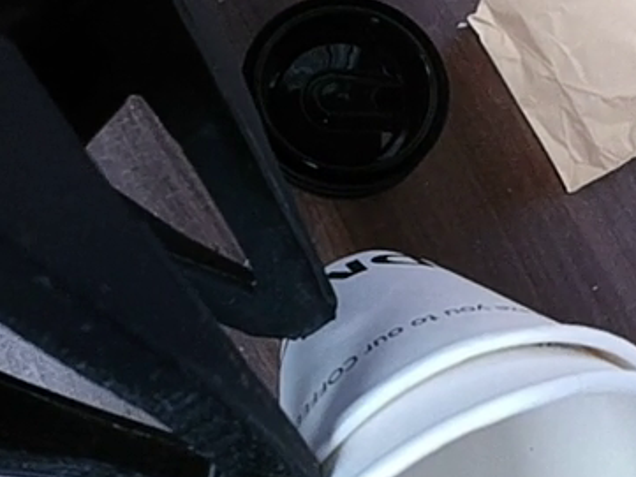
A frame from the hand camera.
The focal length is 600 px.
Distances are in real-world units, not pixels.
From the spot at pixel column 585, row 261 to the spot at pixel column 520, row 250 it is 4.1 centimetres.
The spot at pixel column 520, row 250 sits 29.6 centimetres from the camera.
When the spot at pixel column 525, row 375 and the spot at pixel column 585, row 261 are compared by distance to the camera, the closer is the spot at pixel column 525, row 375.
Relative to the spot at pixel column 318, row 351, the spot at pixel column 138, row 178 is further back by 14.8 centimetres.
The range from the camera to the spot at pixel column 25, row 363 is 25.7 centimetres.
